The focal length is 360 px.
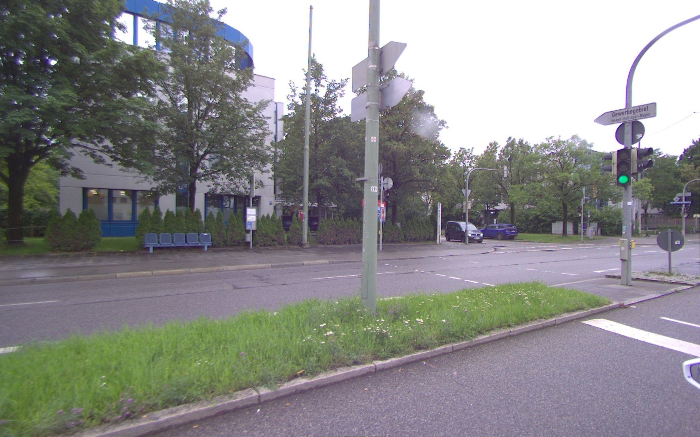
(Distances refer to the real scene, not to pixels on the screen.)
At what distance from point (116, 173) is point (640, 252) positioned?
29554 mm

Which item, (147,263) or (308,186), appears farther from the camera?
(308,186)

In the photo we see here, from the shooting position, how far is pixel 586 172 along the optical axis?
111 feet

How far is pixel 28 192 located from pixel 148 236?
32.3 m

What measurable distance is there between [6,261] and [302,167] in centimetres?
1204

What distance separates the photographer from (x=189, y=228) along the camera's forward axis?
16.2 meters

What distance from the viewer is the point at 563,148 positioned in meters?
34.4

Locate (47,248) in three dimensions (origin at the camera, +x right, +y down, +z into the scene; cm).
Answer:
(-1162, 101, 1369)

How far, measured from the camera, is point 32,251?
13.4 m

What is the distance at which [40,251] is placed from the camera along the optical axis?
1350 centimetres

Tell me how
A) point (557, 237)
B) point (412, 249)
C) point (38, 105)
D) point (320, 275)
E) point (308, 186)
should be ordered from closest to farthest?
point (320, 275), point (38, 105), point (412, 249), point (308, 186), point (557, 237)

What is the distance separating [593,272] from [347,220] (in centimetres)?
1281

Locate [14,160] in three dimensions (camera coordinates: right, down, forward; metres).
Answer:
(-13.32, -2.32, 14.14)

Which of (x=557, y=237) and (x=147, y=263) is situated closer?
(x=147, y=263)

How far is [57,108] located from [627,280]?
55.6 feet

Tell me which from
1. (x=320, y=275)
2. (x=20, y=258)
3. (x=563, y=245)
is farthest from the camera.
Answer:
(x=563, y=245)

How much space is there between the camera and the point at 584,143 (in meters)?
34.7

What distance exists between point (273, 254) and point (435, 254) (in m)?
8.01

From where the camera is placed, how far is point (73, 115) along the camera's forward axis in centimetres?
1288

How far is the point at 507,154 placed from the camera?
42.8 meters

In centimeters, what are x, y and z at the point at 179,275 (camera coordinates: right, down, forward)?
(-512, 154, 1063)

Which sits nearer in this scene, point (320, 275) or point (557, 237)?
point (320, 275)

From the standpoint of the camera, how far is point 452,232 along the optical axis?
108 feet
